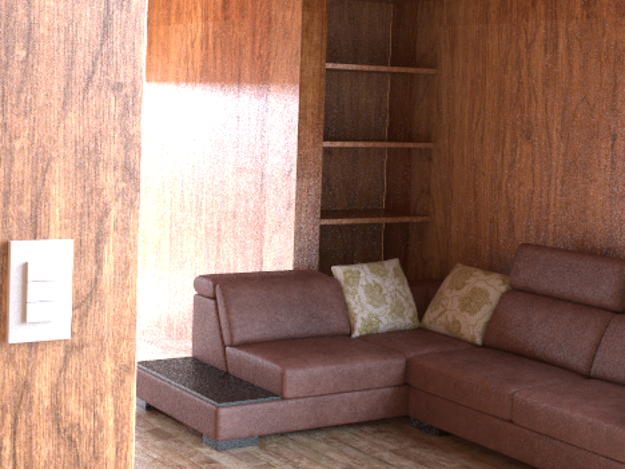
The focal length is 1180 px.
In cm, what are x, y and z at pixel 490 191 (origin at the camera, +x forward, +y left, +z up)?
(575, -86, 21)

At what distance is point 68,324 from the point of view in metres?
1.49

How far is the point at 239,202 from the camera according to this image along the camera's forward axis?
6107mm

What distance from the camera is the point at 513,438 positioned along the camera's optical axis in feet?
14.8

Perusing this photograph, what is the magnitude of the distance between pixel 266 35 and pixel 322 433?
2041 millimetres

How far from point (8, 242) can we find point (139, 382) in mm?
3786

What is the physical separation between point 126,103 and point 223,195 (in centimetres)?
475

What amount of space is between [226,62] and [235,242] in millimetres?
949

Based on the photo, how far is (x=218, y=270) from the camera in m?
6.32

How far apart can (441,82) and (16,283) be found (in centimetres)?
477

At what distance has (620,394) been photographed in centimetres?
442

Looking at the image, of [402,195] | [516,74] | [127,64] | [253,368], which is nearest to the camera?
[127,64]

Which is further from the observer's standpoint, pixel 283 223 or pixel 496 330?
pixel 283 223

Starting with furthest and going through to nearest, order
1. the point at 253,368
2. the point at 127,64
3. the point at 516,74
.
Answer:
the point at 516,74 → the point at 253,368 → the point at 127,64

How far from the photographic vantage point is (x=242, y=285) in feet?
17.0

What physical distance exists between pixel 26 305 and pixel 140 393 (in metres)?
3.76

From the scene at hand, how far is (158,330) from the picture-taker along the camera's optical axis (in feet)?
22.5

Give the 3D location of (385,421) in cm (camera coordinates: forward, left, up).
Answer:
(513, -31, -79)

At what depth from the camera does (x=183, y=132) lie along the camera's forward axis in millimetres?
6616

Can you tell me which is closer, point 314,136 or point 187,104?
point 314,136

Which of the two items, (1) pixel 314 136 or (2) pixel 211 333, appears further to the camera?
(1) pixel 314 136

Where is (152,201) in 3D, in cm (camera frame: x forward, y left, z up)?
(697, 94, 20)

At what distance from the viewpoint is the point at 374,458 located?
15.1 ft
